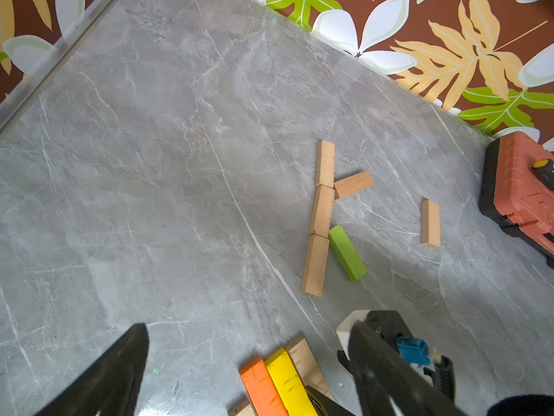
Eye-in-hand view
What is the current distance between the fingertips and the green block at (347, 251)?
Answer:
Roughly 28.3 cm.
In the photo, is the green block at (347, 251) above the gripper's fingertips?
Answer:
Yes.
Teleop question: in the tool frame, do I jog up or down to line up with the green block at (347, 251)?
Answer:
Down.
